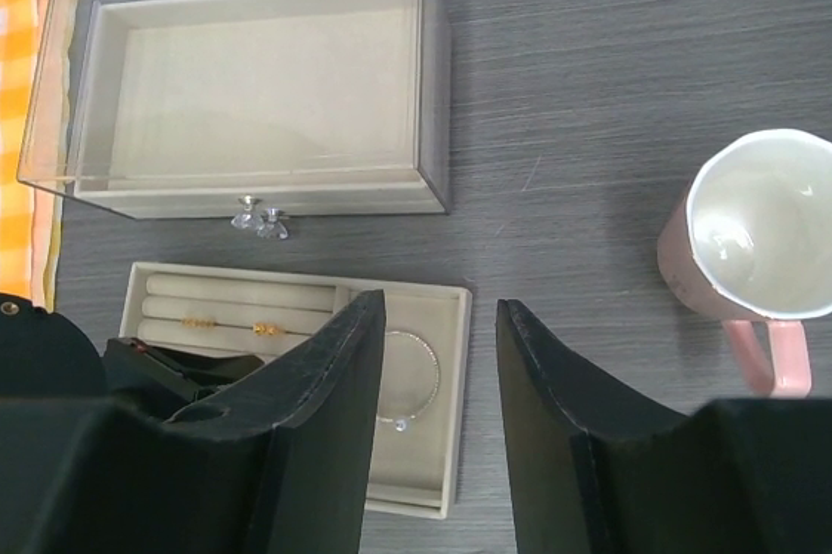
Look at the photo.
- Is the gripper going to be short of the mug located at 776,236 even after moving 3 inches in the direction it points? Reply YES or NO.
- YES
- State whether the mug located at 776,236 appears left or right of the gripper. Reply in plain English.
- Should be right.
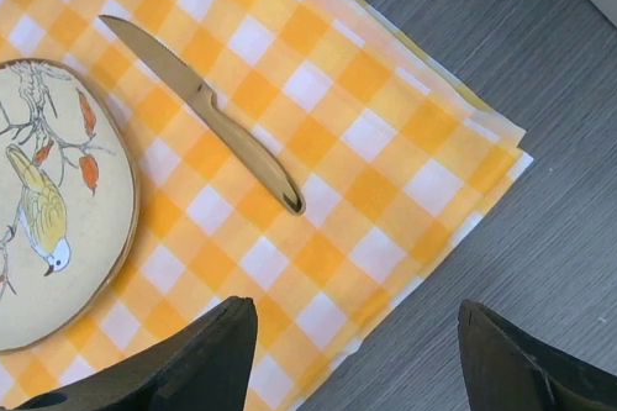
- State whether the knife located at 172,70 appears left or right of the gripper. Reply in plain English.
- Should be left.
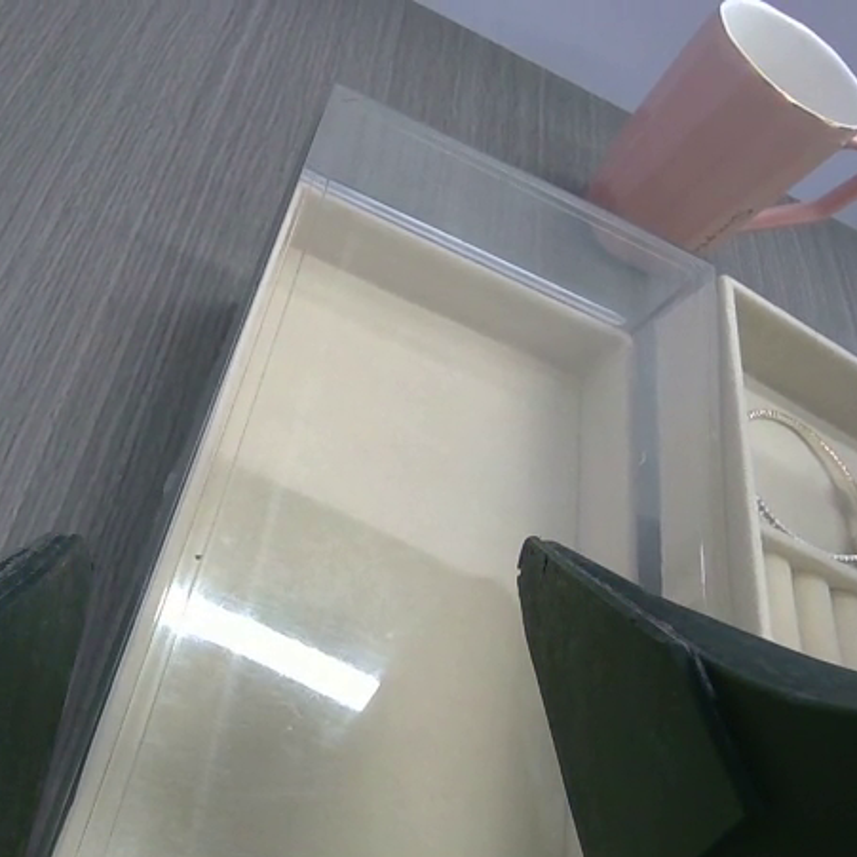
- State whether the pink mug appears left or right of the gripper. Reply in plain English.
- Should be right.
